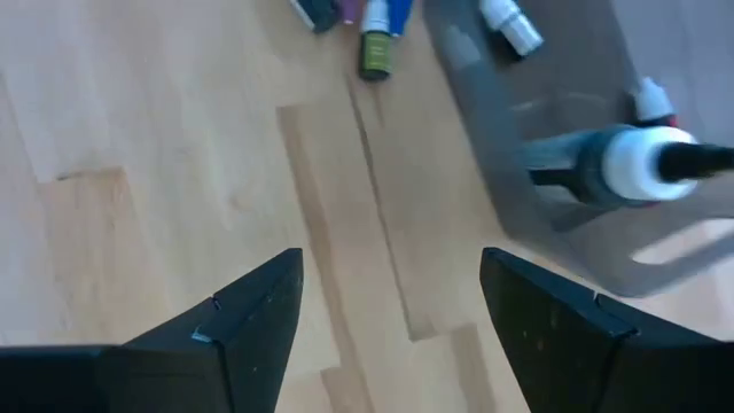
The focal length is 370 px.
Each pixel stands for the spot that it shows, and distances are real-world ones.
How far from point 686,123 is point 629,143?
0.16m

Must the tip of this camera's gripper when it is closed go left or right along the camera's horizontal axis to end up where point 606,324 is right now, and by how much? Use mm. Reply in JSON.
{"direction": "right", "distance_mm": 31}

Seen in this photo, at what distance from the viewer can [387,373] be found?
22.9 centimetres

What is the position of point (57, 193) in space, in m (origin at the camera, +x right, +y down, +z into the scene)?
(-0.166, -0.007, 0.200)

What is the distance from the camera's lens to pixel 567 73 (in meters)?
0.24

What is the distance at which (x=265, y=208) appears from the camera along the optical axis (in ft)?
0.71

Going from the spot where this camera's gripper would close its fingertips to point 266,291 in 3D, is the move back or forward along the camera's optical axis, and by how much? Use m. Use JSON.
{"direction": "back", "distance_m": 0.033}

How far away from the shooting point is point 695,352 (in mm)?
49

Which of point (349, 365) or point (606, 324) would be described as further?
point (349, 365)

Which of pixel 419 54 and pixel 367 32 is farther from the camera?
pixel 419 54

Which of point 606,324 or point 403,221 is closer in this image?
point 606,324

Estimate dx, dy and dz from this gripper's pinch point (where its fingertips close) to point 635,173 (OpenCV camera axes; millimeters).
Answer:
(92, -31, 31)

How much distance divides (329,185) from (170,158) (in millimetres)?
90

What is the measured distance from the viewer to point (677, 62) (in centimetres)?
24.9

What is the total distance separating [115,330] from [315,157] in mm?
148

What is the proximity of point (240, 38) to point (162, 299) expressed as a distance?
15.4 centimetres

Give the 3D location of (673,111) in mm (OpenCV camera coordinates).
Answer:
(208, -64, 249)

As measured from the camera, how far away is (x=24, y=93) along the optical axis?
0.643 ft

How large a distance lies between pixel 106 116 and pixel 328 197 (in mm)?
129

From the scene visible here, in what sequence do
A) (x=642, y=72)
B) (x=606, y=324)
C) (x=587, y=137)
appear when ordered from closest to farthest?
(x=606, y=324), (x=587, y=137), (x=642, y=72)

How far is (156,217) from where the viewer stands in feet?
0.68

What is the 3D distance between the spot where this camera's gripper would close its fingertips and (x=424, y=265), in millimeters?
126

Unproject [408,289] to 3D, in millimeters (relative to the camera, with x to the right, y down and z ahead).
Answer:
(27, 51, 230)

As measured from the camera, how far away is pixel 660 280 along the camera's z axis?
16.5cm

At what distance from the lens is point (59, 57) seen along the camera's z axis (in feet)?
0.65

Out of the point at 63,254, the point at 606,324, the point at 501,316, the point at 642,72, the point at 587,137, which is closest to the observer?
the point at 606,324

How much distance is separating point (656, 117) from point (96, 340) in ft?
1.16
